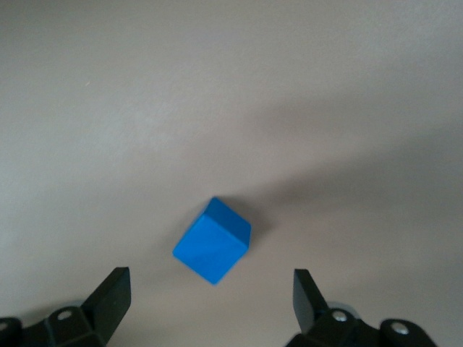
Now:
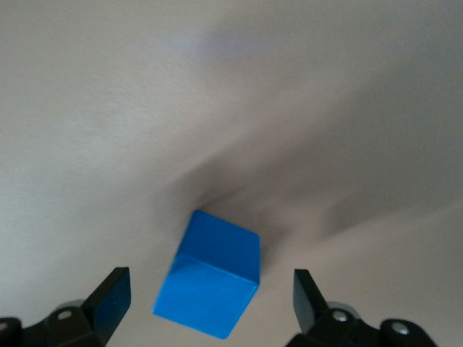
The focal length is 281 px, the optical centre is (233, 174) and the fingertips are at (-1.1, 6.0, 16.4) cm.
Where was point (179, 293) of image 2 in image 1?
[194, 242]
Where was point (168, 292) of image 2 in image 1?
[187, 240]
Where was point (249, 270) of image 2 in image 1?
[243, 237]
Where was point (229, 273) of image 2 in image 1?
[231, 235]
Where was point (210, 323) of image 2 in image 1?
[208, 269]
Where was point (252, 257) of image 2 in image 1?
[246, 233]
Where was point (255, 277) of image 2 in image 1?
[246, 241]
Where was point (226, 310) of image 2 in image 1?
[222, 261]
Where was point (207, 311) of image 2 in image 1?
[209, 259]
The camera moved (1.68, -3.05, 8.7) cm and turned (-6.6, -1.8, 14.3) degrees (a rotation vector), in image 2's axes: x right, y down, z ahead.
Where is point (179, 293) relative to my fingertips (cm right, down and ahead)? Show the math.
In image 1: (194, 242)
Lens distortion: small
Without the rotation = (194, 242) rotated by (6.6, 1.8, -14.3) degrees = (217, 215)
Shift in y = 215 − 293 = -78 px
Pixels from centre = 215 − 174 = 41 px
Depth = (focal length × move down − pixels from centre × move ahead) ÷ shift = (281 × (-3.05) − 41 × 8.7) ÷ (-78) = (-857.05 − 356.7) ÷ (-78) = -1213.75 ÷ (-78) = 15.6 cm
Right of the camera = (x − centre x) × depth ÷ focal length = (179 − 233) × 15.6 ÷ 281 = -3.0 cm
Down from the camera = (y − centre y) × depth ÷ focal length = (293 − 174) × 15.6 ÷ 281 = 6.6 cm
Offset = (right, down, depth) − fingertips = (-3.0, 6.6, 15.6) − (-1.1, 6.0, 16.4) = (-1.9, 0.6, -0.8) cm
Between the fingers? yes
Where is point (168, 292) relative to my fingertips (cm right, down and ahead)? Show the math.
In image 1: (187, 240)
Lens distortion: small
Without the rotation = (187, 240) rotated by (6.6, 1.8, -14.3) degrees = (210, 215)
Shift in y = 215 − 292 = -77 px
Pixels from centre = 215 − 174 = 41 px
Depth = (focal length × move down − pixels from centre × move ahead) ÷ shift = (281 × (-3.05) − 41 × 8.7) ÷ (-77) = (-857.05 − 356.7) ÷ (-77) = -1213.75 ÷ (-77) = 15.8 cm
Right of the camera = (x − centre x) × depth ÷ focal length = (168 − 233) × 15.8 ÷ 281 = -3.7 cm
Down from the camera = (y − centre y) × depth ÷ focal length = (292 − 174) × 15.8 ÷ 281 = 6.6 cm
Offset = (right, down, depth) − fingertips = (-3.7, 6.6, 15.8) − (-1.1, 6.0, 16.4) = (-2.6, 0.6, -0.6) cm
Between the fingers? maybe
